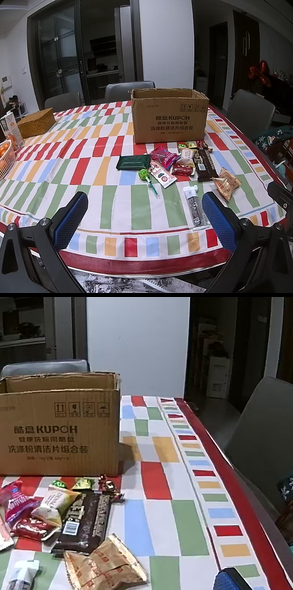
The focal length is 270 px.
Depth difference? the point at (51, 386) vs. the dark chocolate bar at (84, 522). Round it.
around 18cm

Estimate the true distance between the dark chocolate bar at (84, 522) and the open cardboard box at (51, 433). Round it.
around 15cm

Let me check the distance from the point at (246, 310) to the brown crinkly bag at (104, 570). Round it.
around 365cm

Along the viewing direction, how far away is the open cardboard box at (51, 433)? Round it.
around 40cm

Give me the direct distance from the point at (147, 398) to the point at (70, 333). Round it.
around 103cm

